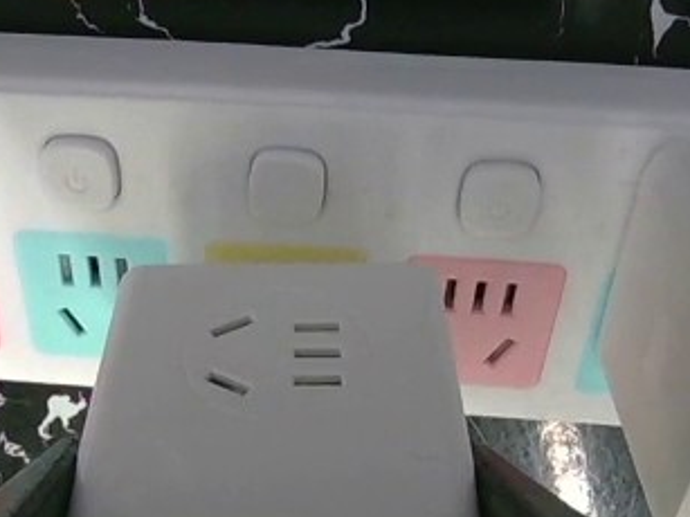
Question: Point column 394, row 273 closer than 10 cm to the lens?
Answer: no

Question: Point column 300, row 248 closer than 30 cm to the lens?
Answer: yes

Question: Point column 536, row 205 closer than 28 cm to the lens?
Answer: yes

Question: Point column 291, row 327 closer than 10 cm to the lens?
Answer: no

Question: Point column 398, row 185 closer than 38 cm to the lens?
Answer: yes

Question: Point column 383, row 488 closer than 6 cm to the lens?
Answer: no

